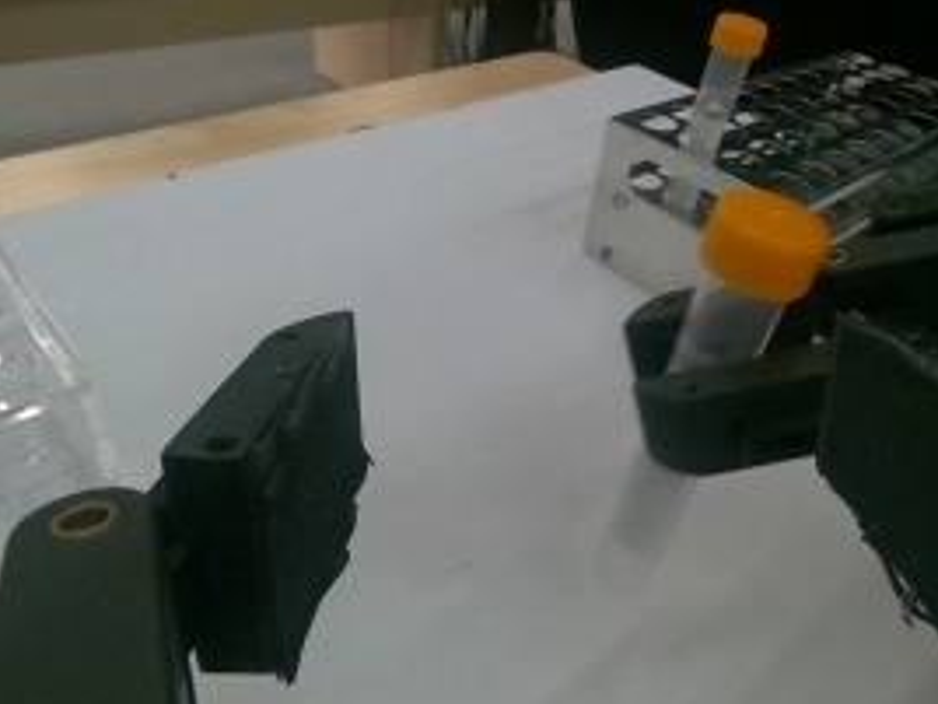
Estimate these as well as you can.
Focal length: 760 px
the orange cap at (764, 243) how wide
20 mm.
